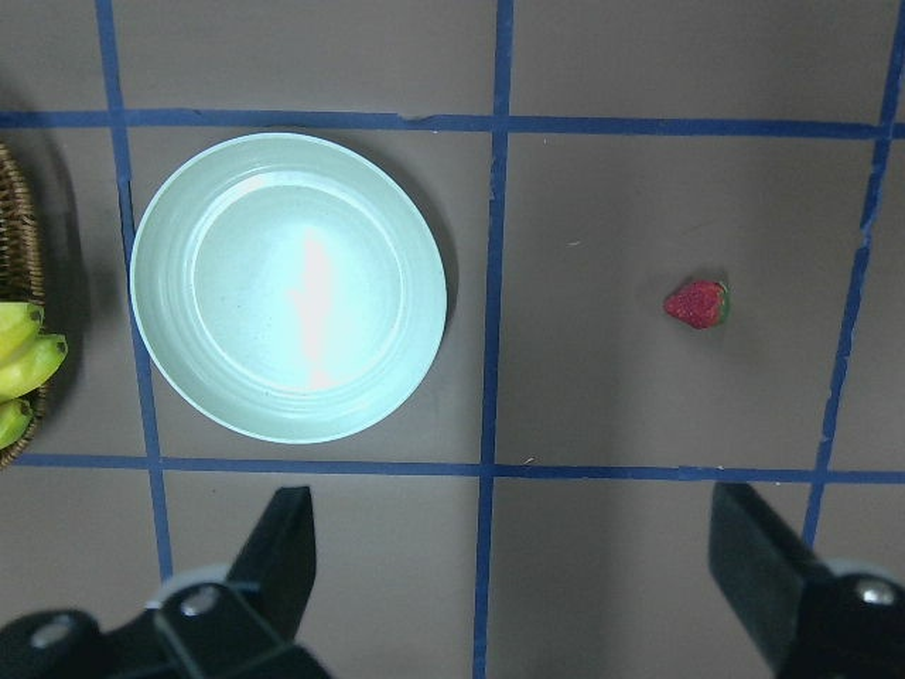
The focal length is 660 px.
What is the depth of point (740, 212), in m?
0.422
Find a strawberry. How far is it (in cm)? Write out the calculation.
Position in the image: (699, 303)
Opposite edges: (663, 304), (728, 304)
Span in pixels = 728 - 663 = 65 px
True span: about 3.9 cm
Depth = focal length * true span / span in pixels = 660 * 3.9 / 65 = 39.6 cm
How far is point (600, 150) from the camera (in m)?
0.412
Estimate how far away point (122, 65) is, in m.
0.400
